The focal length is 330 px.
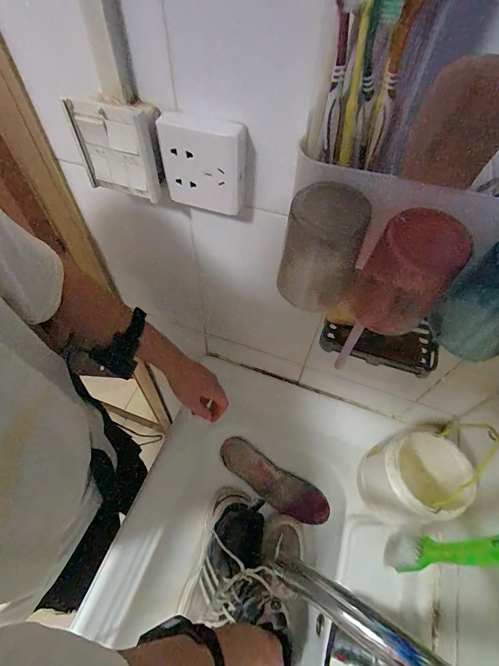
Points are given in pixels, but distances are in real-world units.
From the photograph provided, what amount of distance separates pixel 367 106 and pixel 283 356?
0.435 m

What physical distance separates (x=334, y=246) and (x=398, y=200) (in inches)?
2.79

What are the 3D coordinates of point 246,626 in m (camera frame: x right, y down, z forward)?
(-0.005, 0.429, 0.480)

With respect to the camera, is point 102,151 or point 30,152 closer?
point 102,151

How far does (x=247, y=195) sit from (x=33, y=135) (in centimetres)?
27.0

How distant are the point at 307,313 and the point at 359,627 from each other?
14.35 inches

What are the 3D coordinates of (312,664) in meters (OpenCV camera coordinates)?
(0.097, 0.515, 0.512)

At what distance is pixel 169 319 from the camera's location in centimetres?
62.5

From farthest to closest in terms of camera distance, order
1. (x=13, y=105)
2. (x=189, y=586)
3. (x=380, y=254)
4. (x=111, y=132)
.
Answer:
1. (x=189, y=586)
2. (x=13, y=105)
3. (x=111, y=132)
4. (x=380, y=254)

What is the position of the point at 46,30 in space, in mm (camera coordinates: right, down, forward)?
(-184, -274, 303)

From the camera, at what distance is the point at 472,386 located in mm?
507

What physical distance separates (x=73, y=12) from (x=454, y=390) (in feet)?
2.110

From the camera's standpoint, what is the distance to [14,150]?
1.375 feet

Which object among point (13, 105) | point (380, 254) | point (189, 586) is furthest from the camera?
point (189, 586)

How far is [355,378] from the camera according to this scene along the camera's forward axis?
59.3 centimetres

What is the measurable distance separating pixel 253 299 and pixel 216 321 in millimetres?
103

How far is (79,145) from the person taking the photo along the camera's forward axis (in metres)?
0.349

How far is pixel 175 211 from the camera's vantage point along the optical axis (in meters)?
0.426

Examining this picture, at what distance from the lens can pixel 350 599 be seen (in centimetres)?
23.1

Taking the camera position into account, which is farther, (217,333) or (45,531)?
(217,333)

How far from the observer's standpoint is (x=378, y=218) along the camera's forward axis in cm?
26.4

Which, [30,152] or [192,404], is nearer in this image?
[30,152]

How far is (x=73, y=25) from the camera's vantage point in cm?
28.8
